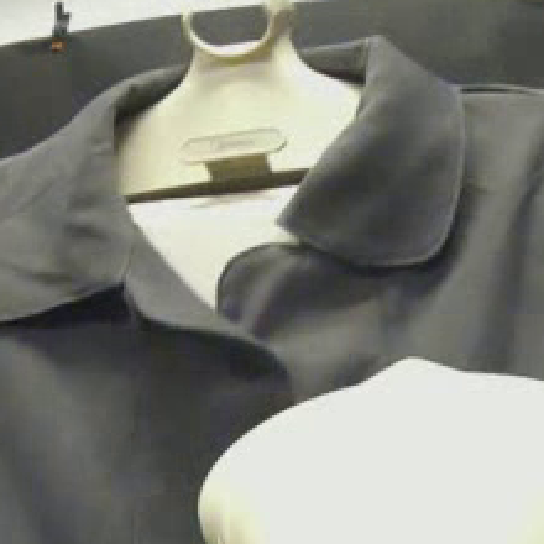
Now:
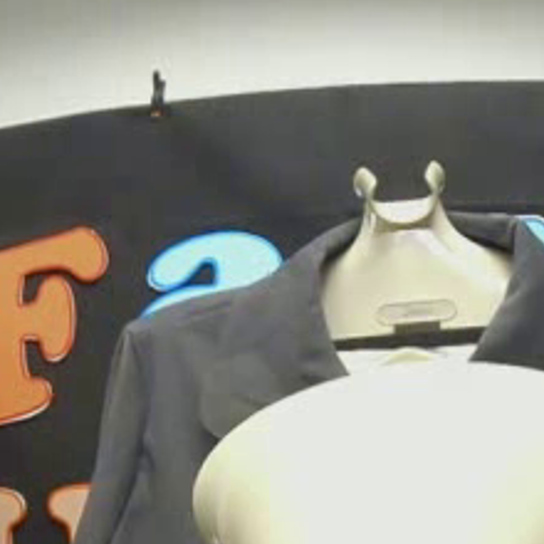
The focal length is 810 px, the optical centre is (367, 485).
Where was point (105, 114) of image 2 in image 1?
[5, 50]
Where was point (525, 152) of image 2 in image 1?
[455, 64]
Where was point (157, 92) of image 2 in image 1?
[59, 23]
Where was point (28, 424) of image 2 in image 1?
out of view
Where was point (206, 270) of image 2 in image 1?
hidden
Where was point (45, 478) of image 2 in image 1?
out of view
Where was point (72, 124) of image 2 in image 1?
out of view
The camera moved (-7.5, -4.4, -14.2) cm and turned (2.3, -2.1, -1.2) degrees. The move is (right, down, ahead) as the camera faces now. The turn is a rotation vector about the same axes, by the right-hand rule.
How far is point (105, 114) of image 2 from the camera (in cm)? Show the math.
In image 1: (5, 50)
Lens distortion: too large to triangulate
Estimated depth: about 128.3 cm
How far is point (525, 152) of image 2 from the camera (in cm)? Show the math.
In image 1: (455, 64)
Lens distortion: too large to triangulate
Estimated depth: about 121.5 cm
